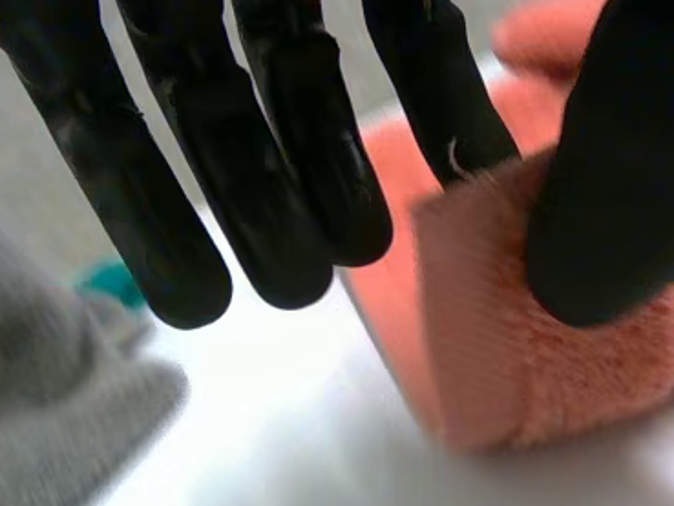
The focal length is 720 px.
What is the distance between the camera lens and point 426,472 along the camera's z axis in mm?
167

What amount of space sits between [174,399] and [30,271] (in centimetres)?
6.7

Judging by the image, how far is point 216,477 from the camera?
0.207 m

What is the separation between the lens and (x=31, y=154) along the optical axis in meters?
0.643

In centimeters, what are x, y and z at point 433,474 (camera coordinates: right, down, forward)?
(2.3, 5.2, 16.5)

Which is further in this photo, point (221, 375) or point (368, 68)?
point (368, 68)

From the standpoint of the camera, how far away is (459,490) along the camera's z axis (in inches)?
6.10

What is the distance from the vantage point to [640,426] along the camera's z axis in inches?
5.70

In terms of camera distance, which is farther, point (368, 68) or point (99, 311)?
point (368, 68)

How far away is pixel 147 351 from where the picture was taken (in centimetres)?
33.3

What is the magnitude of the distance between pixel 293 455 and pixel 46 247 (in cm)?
53.0

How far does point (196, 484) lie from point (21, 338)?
89 mm

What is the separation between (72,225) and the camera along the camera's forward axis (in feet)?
2.185

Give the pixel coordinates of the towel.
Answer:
(528, 368)

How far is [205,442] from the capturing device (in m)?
0.230

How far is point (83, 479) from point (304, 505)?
0.086 metres

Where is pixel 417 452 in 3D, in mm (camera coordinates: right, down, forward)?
(20, 50, 175)
